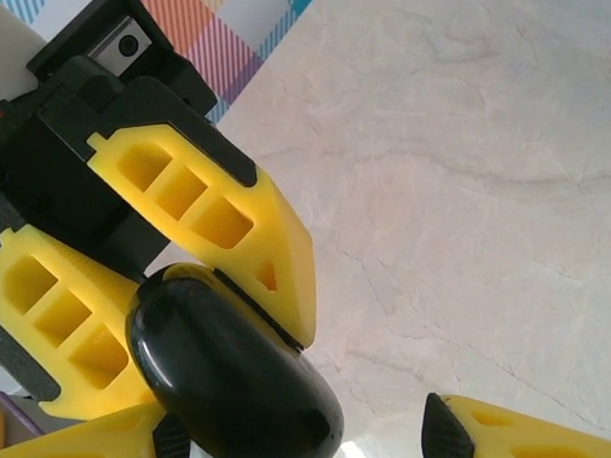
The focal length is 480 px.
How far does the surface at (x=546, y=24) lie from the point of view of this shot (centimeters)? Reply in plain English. The surface at (x=546, y=24) is at a depth of 43 centimeters.
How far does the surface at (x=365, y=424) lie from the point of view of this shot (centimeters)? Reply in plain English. The surface at (x=365, y=424) is at a depth of 39 centimeters.
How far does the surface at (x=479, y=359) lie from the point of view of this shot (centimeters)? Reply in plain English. The surface at (x=479, y=359) is at a depth of 35 centimeters.
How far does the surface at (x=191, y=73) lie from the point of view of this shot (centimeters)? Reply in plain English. The surface at (x=191, y=73) is at a depth of 15 centimeters.
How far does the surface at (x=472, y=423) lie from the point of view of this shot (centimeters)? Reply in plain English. The surface at (x=472, y=423) is at a depth of 7 centimeters.
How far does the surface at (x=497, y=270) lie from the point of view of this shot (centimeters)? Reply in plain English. The surface at (x=497, y=270) is at a depth of 37 centimeters.
